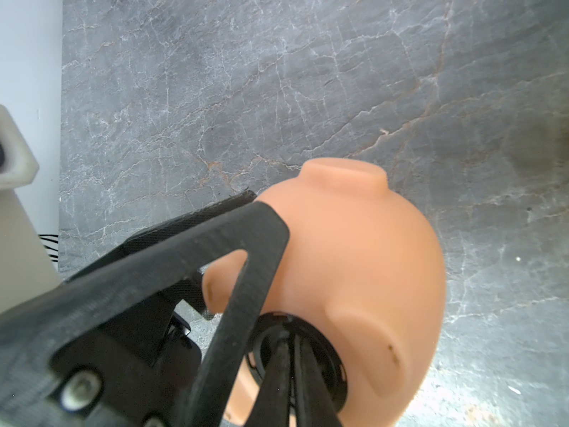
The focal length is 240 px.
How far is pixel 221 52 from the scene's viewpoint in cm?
22.1

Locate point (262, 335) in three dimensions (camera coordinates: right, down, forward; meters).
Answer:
(-0.008, 0.044, 0.093)

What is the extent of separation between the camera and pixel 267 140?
0.662 feet

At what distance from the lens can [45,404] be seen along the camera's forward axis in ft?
0.179

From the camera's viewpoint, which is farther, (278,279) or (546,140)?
(546,140)

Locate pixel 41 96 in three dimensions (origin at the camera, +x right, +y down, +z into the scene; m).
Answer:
(-0.337, -0.152, 0.342)

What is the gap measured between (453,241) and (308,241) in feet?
0.386

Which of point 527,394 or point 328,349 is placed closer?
point 328,349

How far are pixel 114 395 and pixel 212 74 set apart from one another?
0.764ft

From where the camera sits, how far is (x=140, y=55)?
0.872ft

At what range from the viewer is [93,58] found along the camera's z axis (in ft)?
0.989

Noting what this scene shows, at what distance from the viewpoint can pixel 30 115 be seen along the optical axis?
1.117ft

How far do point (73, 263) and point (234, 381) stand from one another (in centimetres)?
36.3

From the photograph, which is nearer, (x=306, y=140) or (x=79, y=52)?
(x=306, y=140)

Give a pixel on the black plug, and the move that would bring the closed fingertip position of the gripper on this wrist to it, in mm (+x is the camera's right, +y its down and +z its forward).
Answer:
[330,354], offset (12, -5, -13)

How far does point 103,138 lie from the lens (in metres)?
0.294

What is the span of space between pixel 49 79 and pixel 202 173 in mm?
305

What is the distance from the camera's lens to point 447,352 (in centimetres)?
15.0
